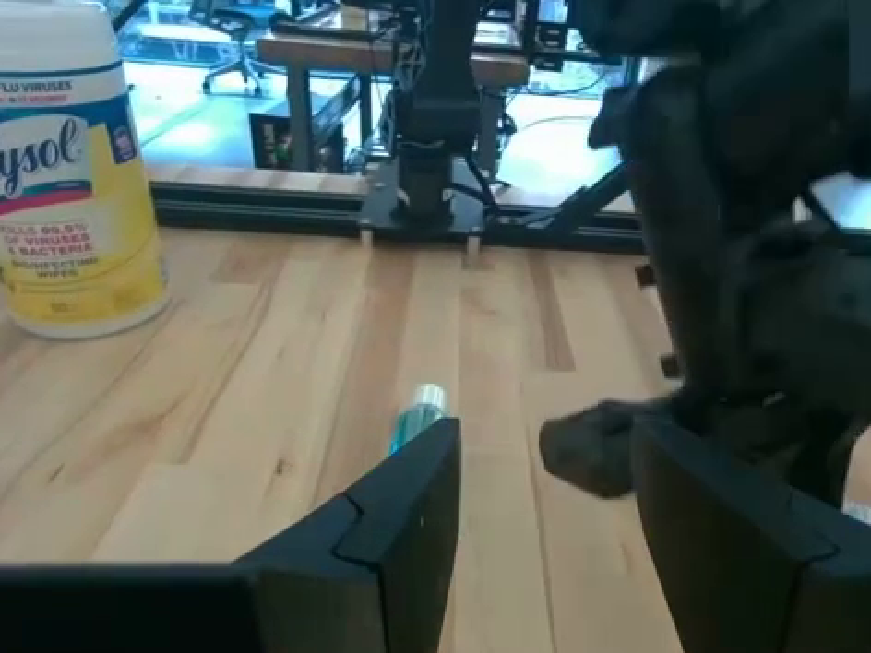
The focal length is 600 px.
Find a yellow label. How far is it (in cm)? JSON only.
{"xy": [43, 174], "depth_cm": 36.3}
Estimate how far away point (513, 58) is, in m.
1.725
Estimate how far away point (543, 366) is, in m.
0.449
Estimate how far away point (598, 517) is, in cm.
33.2
